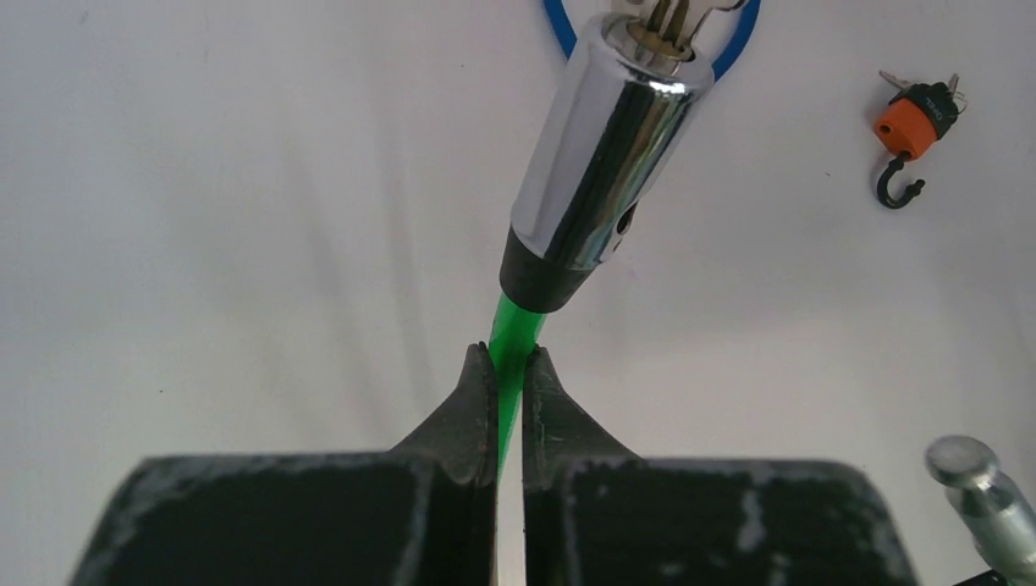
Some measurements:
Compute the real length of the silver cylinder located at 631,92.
The estimated length of the silver cylinder located at 631,92 is 4.0 centimeters.
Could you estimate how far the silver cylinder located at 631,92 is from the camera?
From the look of it, the silver cylinder located at 631,92 is 7.7 centimeters from the camera.
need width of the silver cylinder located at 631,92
The width of the silver cylinder located at 631,92 is 2.1 centimeters.
